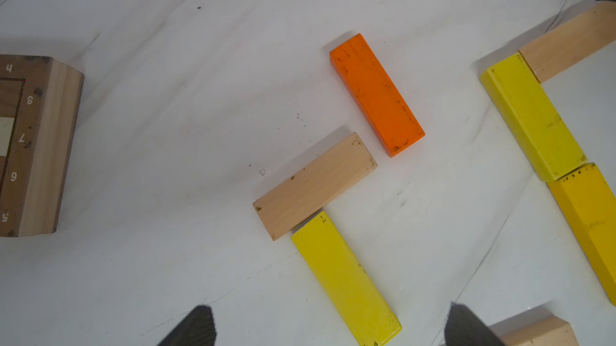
> In this wrist-cam shot, is the orange block at [375, 94] on the left or the right side of the fingers?
Right
> How far are the gripper fingertips from the beige block at [314, 186]? Round it.
12 cm
> In the direction the gripper is pointing, how far off is the orange block at [375, 94]? Round it.
15 cm
